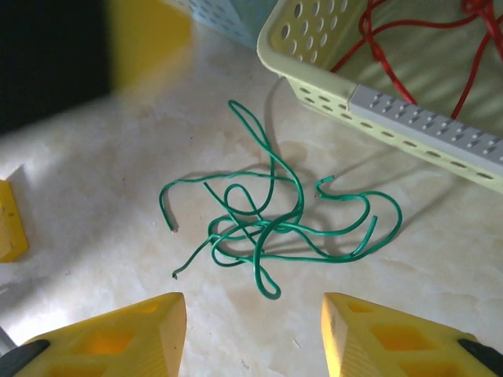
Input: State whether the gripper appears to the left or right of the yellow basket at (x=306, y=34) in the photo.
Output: Left.
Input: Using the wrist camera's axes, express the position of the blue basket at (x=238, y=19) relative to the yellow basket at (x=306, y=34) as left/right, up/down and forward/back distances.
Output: 1.8 inches to the left, then 0.8 inches up, then 0.7 inches forward.
